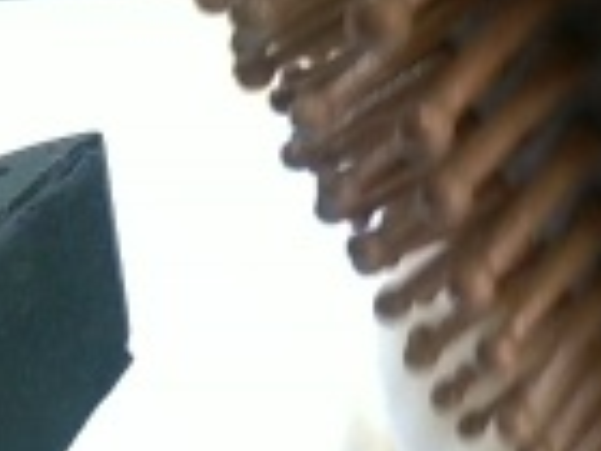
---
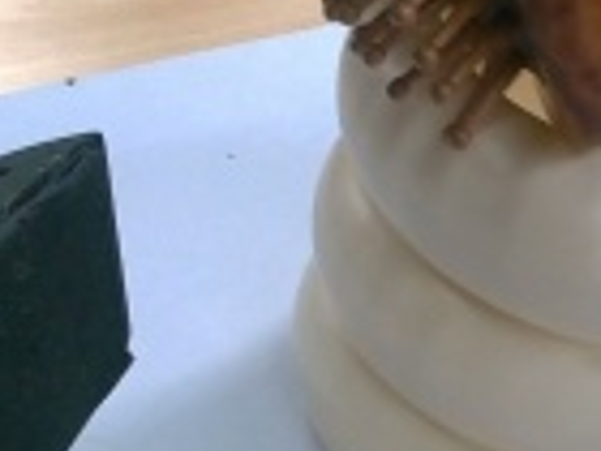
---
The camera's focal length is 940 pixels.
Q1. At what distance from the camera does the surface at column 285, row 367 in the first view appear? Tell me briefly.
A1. Around 22.6 cm.

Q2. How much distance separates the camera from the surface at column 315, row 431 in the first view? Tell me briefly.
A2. It's about 21.5 cm away.

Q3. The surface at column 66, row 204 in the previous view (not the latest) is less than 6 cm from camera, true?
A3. Nope

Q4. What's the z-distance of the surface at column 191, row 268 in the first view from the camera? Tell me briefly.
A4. Approximately 24.3 cm.

